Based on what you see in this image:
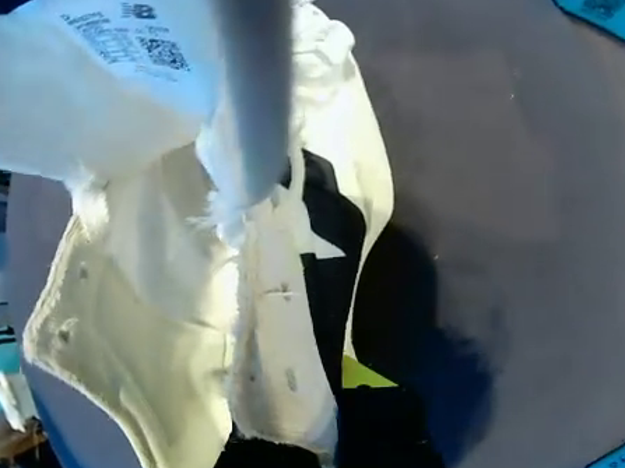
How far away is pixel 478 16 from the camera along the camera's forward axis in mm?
145

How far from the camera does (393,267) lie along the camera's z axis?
148 millimetres

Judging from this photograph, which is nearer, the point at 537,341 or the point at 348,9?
the point at 537,341

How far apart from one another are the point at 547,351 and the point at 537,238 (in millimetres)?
71

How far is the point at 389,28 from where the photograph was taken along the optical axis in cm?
15.6

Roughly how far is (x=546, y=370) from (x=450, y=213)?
0.395 feet

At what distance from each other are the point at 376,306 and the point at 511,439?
0.137 m

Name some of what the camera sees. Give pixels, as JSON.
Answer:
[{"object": "white tongue", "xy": [276, 324]}, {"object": "shoe", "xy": [143, 310]}]

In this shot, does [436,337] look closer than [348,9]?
Yes

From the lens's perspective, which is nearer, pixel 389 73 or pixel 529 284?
pixel 529 284

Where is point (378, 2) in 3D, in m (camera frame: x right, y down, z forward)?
(0.043, -0.167, 0.158)

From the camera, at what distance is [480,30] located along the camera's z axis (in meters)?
0.144

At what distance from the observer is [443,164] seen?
5.73 inches

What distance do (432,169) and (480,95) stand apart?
0.062 m

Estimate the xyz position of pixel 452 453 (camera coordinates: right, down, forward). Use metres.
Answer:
(0.087, 0.138, 0.132)

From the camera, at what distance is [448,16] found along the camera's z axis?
14.9 cm

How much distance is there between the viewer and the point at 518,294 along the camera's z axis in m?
0.133

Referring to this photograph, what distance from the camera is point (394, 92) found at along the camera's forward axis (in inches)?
6.00
